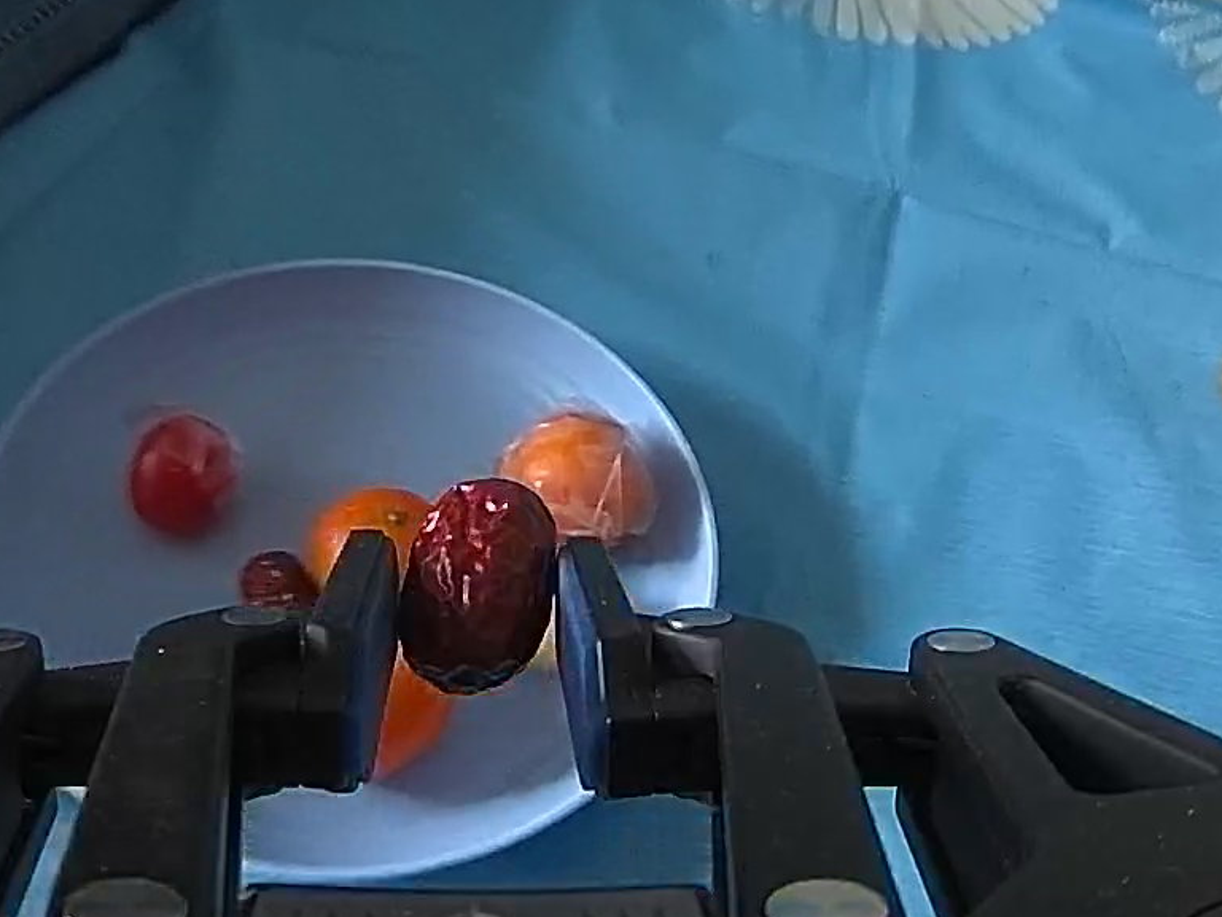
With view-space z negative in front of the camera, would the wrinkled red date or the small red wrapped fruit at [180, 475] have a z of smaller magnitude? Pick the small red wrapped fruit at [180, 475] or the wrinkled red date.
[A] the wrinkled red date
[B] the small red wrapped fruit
[A] the wrinkled red date
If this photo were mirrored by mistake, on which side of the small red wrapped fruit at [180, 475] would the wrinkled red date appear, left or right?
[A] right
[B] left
[B] left
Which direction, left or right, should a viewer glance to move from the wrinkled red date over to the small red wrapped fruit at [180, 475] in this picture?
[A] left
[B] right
[A] left
